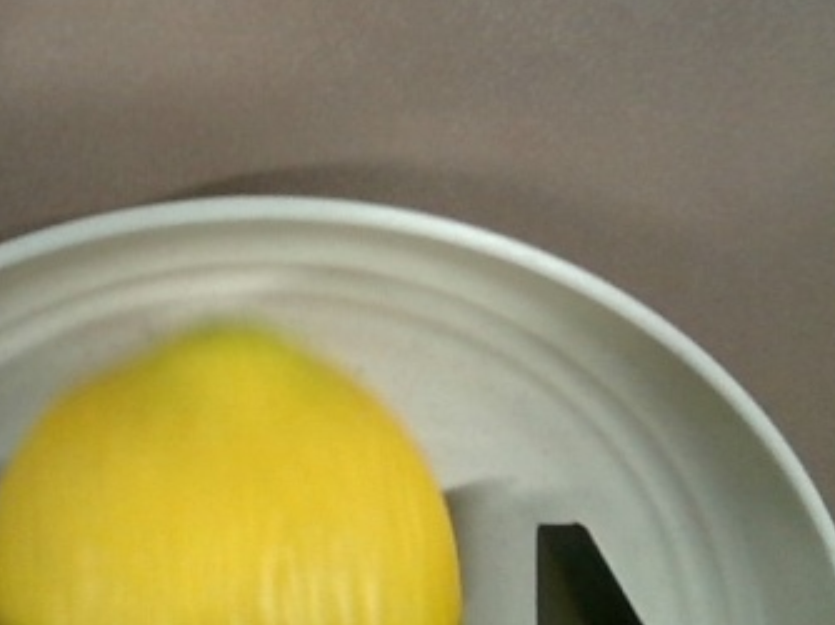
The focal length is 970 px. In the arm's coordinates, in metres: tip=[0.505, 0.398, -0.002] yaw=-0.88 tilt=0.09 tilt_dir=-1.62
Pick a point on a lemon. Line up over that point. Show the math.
Lemon: pixel (221, 596)
Going straight down, the gripper lands at: (254, 541)
Error right in the image ≈ -0.004 m
Error up in the image ≈ 0.014 m (as if seen from straight overhead; perspective puts the point's pixel below the landing spot)
Image right, in the arm's axes = (cos(yaw), sin(yaw)) = (cos(-0.88), sin(-0.88)) = (0.637, -0.771)
Image up, in the arm's axes = (-sin(yaw), cos(yaw)) = (0.771, 0.637)
Move = error right × image right + error up × image up = -0.004 × (0.637, -0.771) + 0.014 × (0.771, 0.637) = (0.008, 0.012) m
New position = tip + move = (0.505, 0.398) + (0.008, 0.012) = (0.513, 0.410) m
Distance to move = √(0.008² + 0.012²) = 0.014 m
Lined up before the move (within 0.02 m)? 0.014 < 0.02, so yes
